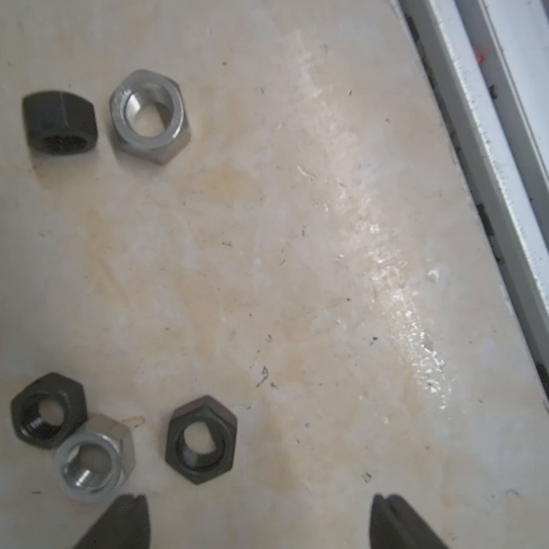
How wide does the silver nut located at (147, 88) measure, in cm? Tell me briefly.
Something like 2.4cm.

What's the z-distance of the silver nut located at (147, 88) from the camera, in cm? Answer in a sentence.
Its depth is about 12.7cm.

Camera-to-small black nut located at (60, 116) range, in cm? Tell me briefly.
11.7cm, roughly.

